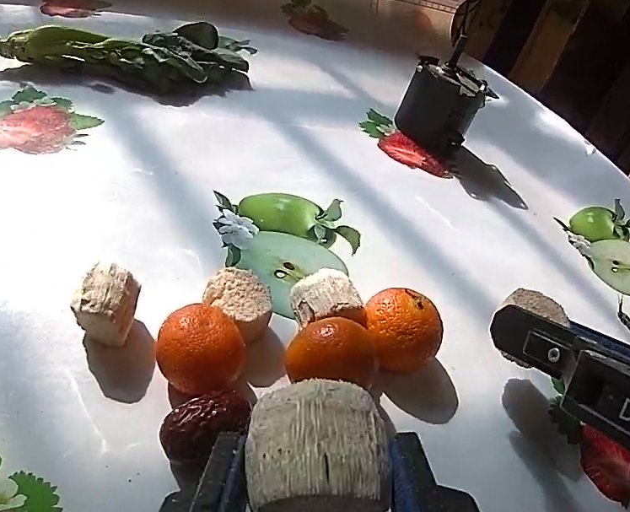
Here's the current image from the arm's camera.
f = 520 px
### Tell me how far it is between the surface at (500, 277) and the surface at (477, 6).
Approx. 52.1 inches.

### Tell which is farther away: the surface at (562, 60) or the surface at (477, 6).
The surface at (477, 6).

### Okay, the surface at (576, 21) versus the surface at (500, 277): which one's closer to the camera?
The surface at (500, 277).

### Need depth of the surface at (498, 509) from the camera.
Approx. 6.8 inches.

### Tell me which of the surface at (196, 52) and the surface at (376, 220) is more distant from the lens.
The surface at (196, 52).

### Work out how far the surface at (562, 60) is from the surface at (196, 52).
Approx. 44.2 inches.

